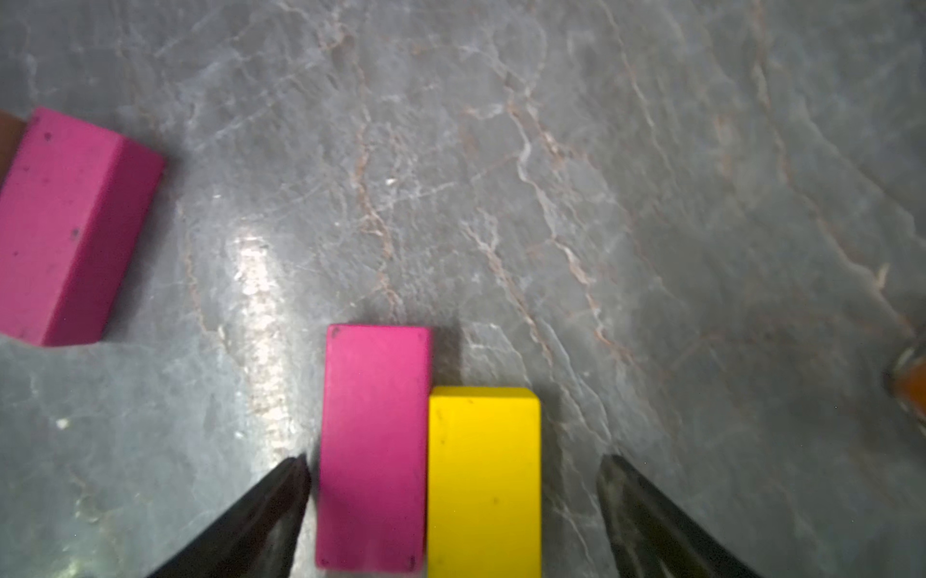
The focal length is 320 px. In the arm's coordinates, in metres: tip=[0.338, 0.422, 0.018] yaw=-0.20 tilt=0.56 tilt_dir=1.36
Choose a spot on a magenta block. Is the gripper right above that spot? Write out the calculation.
Magenta block: pixel (373, 446)
Going straight down, the gripper lands at: (455, 472)
Offset right in the picture ~ -0.022 m
Offset up in the picture ~ 0.010 m
Picture right, in the arm's axes = (cos(yaw), sin(yaw)) = (cos(-0.20), sin(-0.20)) = (0.980, -0.199)
Picture up, in the arm's axes = (-sin(yaw), cos(yaw)) = (0.199, 0.980)
Move = offset right * picture right + offset up * picture up = -0.022 * (0.980, -0.199) + 0.010 * (0.199, 0.980) = (-0.020, 0.014) m
New position = tip + move = (0.338, 0.422) + (-0.020, 0.014) = (0.318, 0.436) m
Length of the move = sqrt((-0.020)**2 + 0.014**2) = 0.024 m
Lined up (within 0.02 m)? 0.024 >= 0.02, so no
